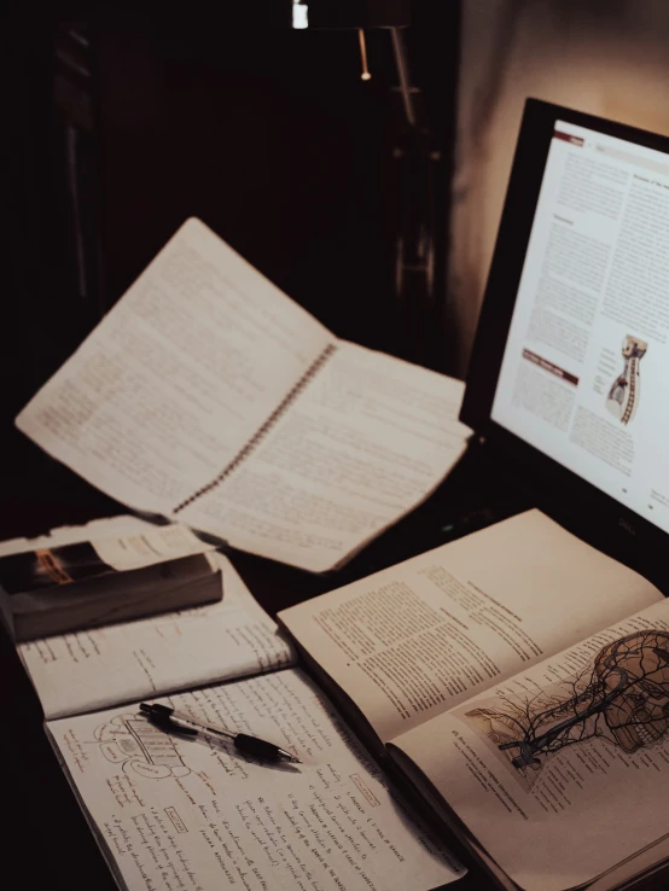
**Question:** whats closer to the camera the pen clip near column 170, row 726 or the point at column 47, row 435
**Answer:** The pen clip near column 170, row 726

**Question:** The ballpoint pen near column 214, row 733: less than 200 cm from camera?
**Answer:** Yes

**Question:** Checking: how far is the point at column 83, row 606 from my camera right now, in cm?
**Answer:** 126.7 cm

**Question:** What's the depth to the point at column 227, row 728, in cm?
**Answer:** 114.7 cm

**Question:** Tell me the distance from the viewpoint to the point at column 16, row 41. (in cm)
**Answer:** 158.7 cm

